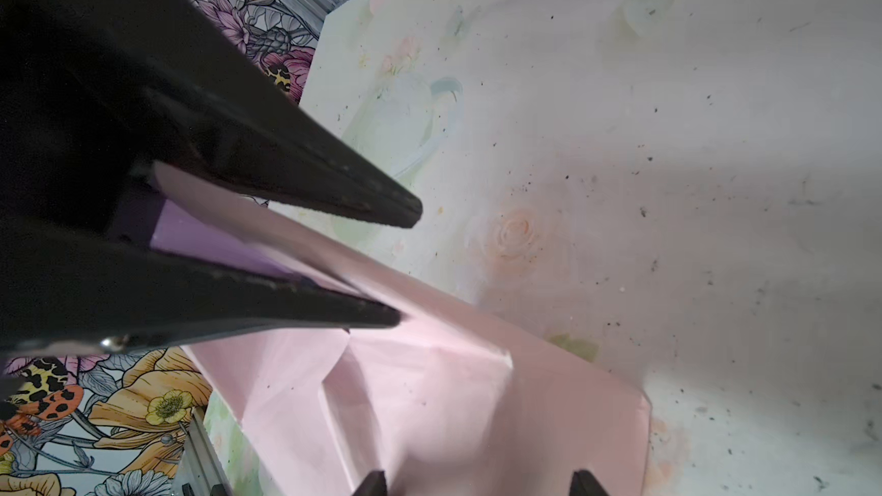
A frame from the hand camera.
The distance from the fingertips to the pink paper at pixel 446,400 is 2.8 centimeters.
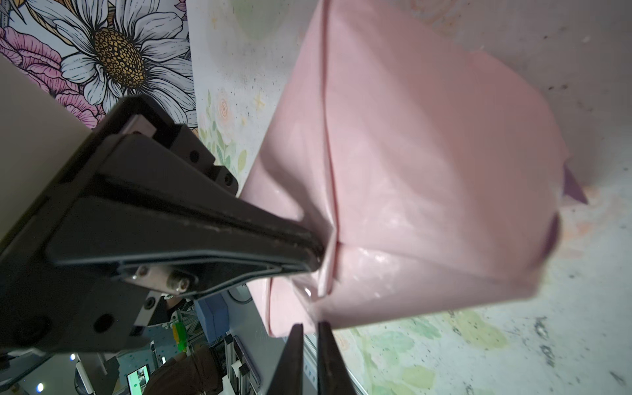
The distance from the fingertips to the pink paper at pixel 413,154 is 8.0 centimeters.
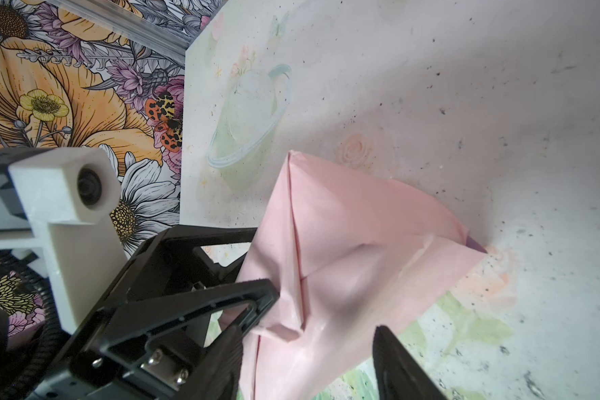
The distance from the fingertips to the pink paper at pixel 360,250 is 4.1 centimeters.
